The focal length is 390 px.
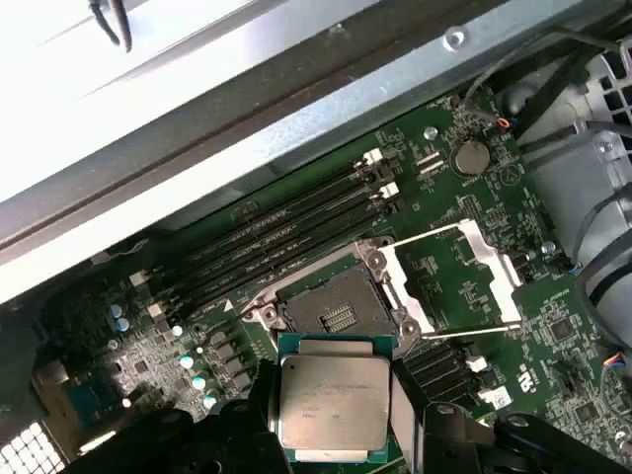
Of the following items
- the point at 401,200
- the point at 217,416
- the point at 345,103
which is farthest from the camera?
the point at 401,200

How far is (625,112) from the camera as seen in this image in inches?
9.00

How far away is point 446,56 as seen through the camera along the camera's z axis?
0.269ft

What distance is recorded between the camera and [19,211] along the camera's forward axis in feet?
0.271

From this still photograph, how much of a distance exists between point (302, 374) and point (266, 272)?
98 millimetres

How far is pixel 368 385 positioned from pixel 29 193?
0.122 metres

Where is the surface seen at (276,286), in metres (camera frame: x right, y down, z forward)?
(-0.023, 0.026, 0.238)

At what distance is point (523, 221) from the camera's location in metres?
0.238

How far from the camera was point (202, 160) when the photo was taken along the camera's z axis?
83 millimetres

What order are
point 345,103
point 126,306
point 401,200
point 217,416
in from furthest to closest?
1. point 126,306
2. point 401,200
3. point 217,416
4. point 345,103

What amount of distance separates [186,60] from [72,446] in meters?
0.238

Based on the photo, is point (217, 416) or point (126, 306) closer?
point (217, 416)

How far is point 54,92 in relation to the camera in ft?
0.806

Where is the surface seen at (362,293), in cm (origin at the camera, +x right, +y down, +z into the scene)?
(3.0, 3.0, 23.7)

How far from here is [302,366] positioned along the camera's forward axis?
5.78 inches

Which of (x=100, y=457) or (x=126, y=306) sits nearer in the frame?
(x=100, y=457)

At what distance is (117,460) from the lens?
0.084 m

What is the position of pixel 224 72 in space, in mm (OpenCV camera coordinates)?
(-57, -109, 248)

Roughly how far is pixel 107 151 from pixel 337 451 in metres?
0.132

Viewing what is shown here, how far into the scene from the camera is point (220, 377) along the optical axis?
0.244 m

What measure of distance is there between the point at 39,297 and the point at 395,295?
0.610 ft

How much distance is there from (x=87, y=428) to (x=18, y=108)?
7.99 inches

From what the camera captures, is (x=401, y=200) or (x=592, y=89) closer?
(x=401, y=200)
